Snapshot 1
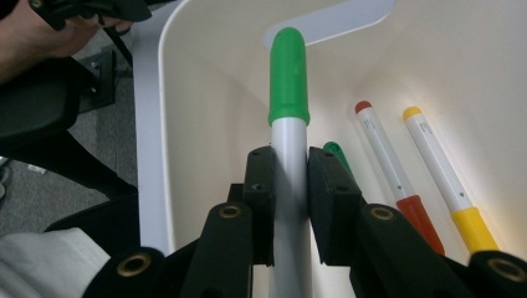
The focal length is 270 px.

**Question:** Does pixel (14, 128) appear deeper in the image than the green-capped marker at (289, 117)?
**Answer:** Yes

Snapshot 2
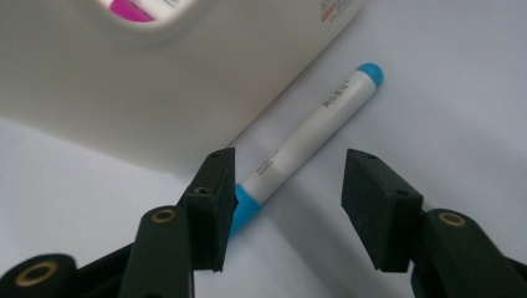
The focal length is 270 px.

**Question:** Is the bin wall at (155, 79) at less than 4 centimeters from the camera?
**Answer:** No

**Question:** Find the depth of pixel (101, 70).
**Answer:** Maybe 6.7 centimeters.

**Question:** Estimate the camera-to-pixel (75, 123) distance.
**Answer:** I'd say 7.9 centimeters.

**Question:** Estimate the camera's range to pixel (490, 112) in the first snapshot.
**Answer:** Close to 17.5 centimeters.

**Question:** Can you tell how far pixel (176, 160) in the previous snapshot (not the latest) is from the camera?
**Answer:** That's 10.8 centimeters.

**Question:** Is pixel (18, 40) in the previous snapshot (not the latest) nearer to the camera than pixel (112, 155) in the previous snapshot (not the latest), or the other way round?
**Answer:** Pixel (18, 40) in the previous snapshot (not the latest) is in front.

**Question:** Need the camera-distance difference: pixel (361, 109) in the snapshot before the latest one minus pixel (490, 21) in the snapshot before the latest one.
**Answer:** 8.4 centimeters.

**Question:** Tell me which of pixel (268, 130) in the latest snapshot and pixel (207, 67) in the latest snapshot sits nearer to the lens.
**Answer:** That's pixel (207, 67) in the latest snapshot.

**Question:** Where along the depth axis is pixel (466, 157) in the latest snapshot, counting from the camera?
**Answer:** Around 12.1 centimeters.

